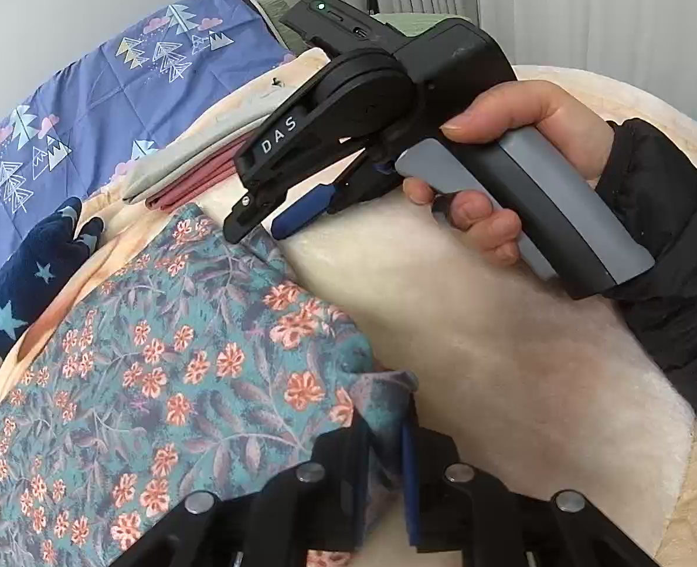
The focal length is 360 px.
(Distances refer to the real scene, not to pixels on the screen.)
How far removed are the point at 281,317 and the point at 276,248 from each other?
0.065m

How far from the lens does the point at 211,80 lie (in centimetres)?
92.1

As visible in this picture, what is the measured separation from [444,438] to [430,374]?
0.064m

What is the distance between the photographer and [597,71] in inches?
26.34

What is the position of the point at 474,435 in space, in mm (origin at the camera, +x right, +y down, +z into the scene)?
(51, 62, 132)

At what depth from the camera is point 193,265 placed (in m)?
0.229

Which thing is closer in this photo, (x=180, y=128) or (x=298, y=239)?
(x=298, y=239)

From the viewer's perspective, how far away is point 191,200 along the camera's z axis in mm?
343

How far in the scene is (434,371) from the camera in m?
0.156

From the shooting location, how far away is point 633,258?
0.105m

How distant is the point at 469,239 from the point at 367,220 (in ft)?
0.323

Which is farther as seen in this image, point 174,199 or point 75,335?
point 174,199

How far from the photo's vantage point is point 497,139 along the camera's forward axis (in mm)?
131

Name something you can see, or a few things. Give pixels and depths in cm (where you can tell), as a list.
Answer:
- purple tree-print pillow (77, 115)
- cream blanket (499, 338): 15.8 cm
- navy star-patterned plush (24, 291)
- teal floral garment (159, 374): 18.3 cm

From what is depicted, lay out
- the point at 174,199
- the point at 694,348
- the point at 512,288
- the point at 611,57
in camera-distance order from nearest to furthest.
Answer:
the point at 694,348 → the point at 512,288 → the point at 174,199 → the point at 611,57

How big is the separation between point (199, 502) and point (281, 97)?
38.6 cm

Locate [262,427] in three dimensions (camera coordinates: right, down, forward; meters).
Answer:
(-0.039, 0.062, 0.147)

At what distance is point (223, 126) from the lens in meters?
0.344
